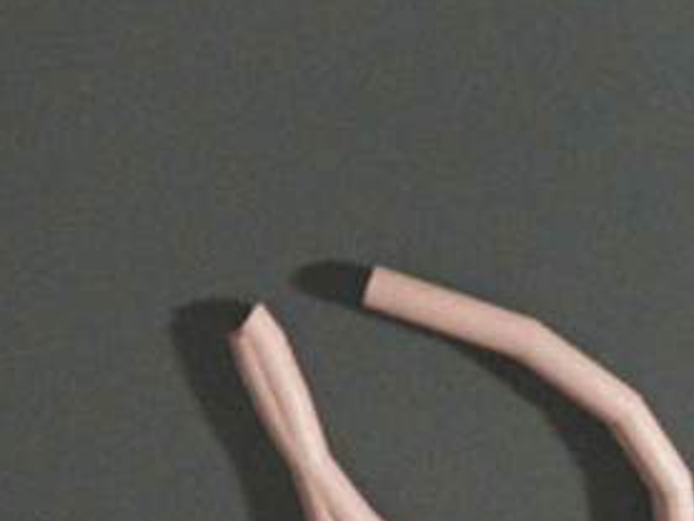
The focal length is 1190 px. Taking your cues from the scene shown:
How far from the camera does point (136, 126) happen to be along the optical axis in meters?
0.193

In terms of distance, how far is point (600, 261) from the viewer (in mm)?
185

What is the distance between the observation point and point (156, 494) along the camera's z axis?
0.675 feet

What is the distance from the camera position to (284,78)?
0.188 metres

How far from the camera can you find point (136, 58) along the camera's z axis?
7.53 inches

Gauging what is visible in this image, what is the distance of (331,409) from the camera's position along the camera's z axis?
7.77 inches
